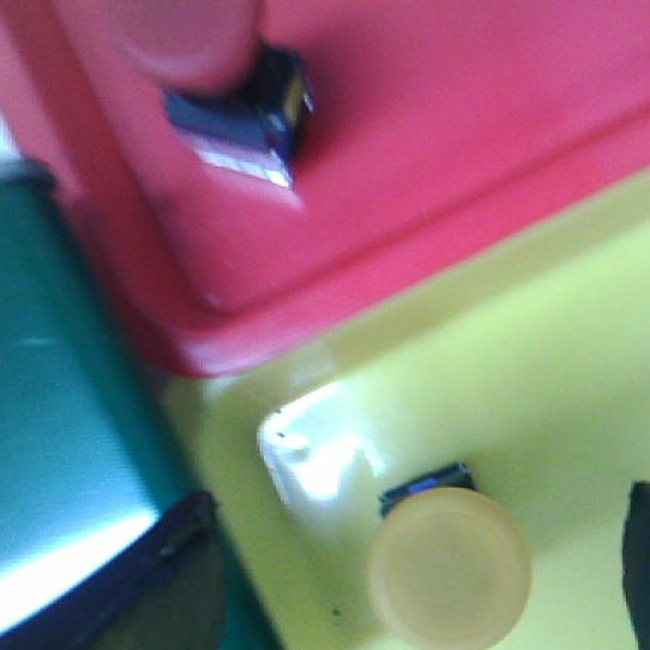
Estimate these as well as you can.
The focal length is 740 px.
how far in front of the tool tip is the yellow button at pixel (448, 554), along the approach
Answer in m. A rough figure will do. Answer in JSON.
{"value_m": 0.05}
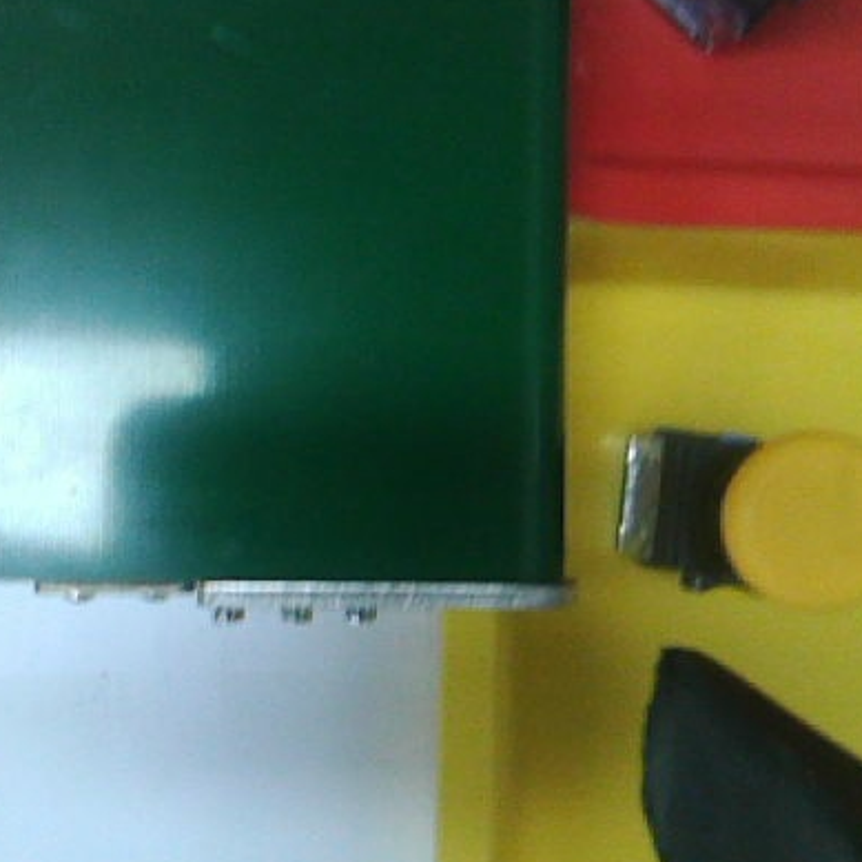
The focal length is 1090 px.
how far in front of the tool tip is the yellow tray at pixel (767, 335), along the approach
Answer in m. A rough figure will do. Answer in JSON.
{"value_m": 0.19}
